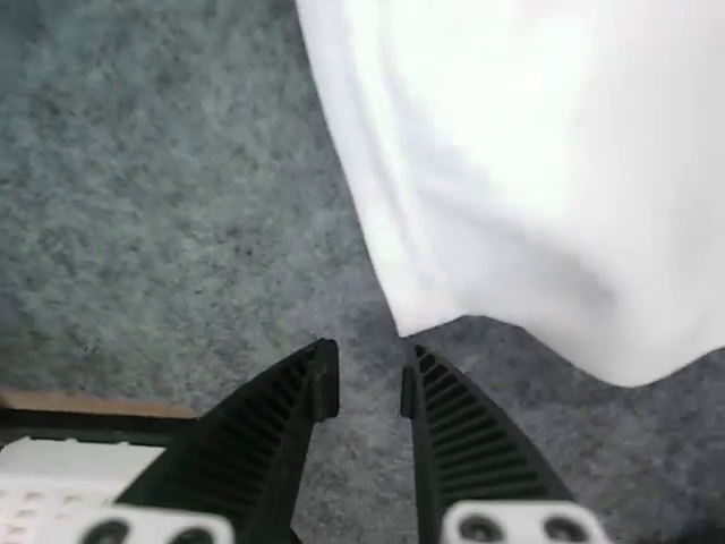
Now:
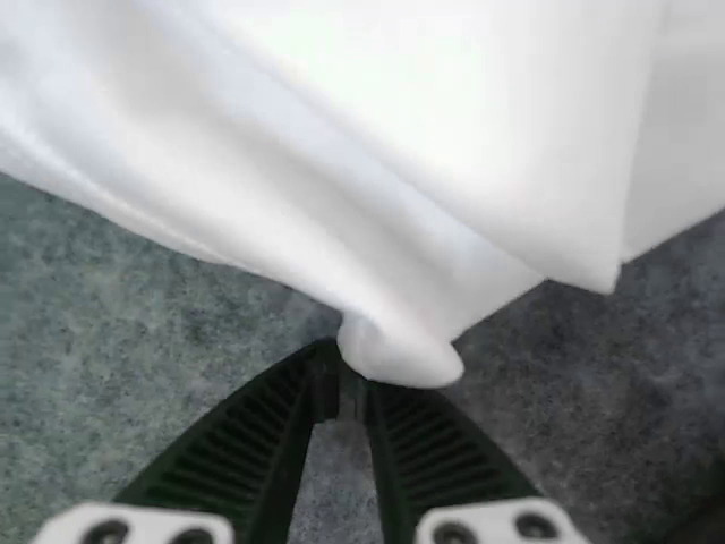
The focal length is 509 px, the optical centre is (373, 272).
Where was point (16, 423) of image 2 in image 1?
[251, 253]
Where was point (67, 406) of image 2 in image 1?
[303, 254]
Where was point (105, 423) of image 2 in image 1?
[329, 281]
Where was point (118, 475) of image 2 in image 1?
[316, 327]
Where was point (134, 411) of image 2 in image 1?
[357, 280]
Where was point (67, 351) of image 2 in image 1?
[328, 207]
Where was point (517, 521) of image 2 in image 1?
on the gripper
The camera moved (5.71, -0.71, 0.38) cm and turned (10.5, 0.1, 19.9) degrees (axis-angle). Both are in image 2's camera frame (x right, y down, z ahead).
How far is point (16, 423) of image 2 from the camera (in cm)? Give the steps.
In image 1: (251, 253)
Lens distortion: small
With the camera's turn undone = (251, 253) rotated by (-10.5, -0.1, -19.9) degrees = (265, 389)
Disparity in x = 265 - 16 = 249 px
Pixels from centre = 265 - 373 = -108 px
Depth = (focal length * move right - pixels from centre * move ahead) / disparity = (509 * 5.71 - (-108) * 0.38) / 249 = (2906.39 - (-41.04)) / 249 = 2947.43 / 249 = 11.8 cm
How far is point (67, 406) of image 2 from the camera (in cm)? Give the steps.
In image 1: (303, 254)
Lens distortion: small
With the camera's turn undone = (303, 254) rotated by (-10.5, -0.1, -19.9) degrees = (315, 372)
Disparity in x = 315 - 67 = 248 px
Pixels from centre = 315 - 373 = -58 px
Depth = (focal length * move right - pixels from centre * move ahead) / disparity = (509 * 5.71 - (-58) * 0.38) / 248 = (2906.39 - (-22.04)) / 248 = 2928.43 / 248 = 11.8 cm
